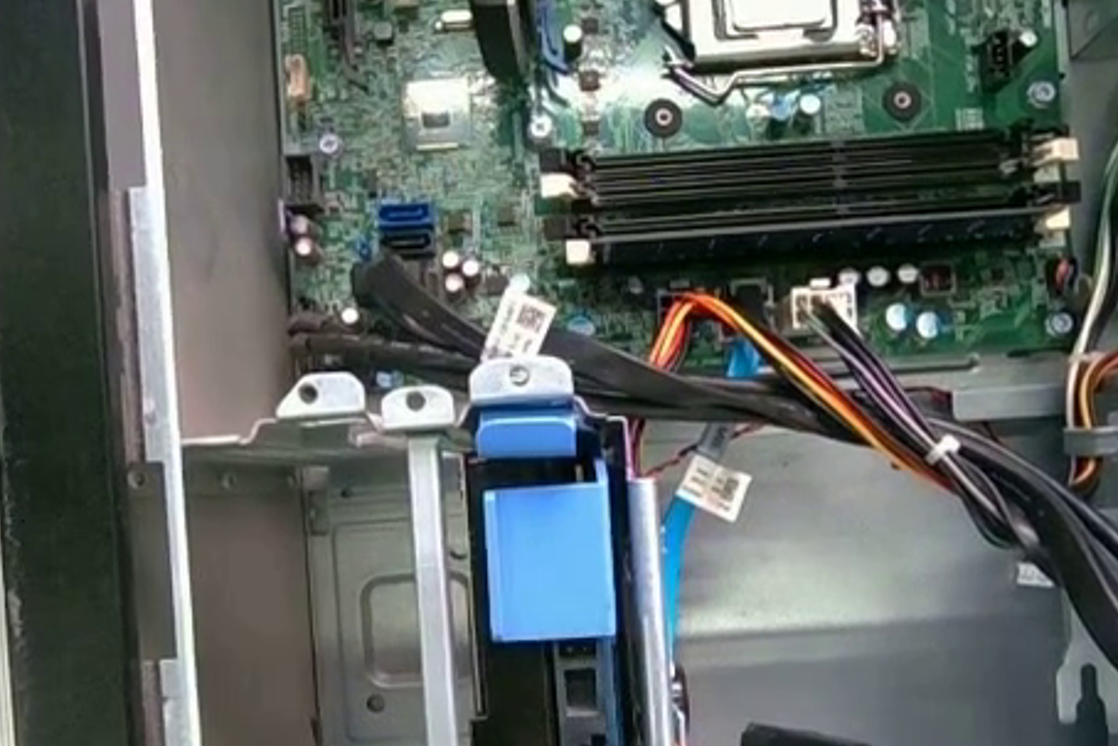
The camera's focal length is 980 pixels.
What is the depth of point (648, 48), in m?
0.304
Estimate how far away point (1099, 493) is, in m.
0.278
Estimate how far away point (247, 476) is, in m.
0.263
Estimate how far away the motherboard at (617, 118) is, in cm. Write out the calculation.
Physical size ≈ 24.3 cm
Edge pixels: (284, 118), (1062, 118)
Size in pixels = 1062 - 284 = 778 px
Distance from the camera = focal length * physical size / size in pixels = 980 * 24.3 / 778 = 30.6 cm
